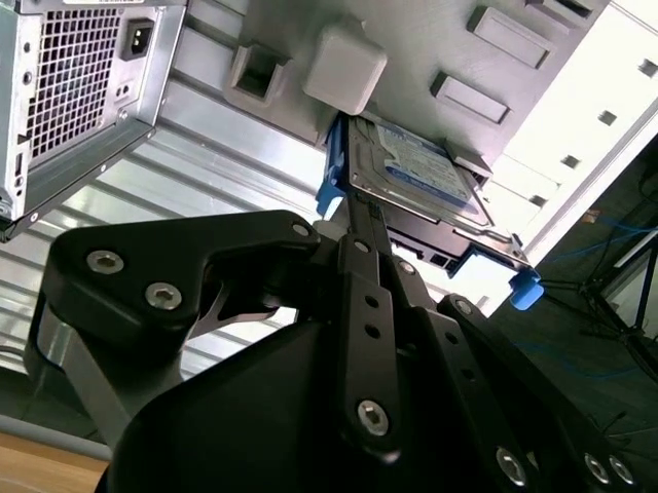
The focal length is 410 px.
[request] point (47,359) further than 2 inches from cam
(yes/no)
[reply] yes
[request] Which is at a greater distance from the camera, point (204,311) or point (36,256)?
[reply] point (36,256)
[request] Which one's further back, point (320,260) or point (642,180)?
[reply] point (642,180)
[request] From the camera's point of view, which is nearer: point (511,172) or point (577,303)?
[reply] point (511,172)
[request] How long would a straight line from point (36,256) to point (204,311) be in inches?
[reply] 15.6 inches
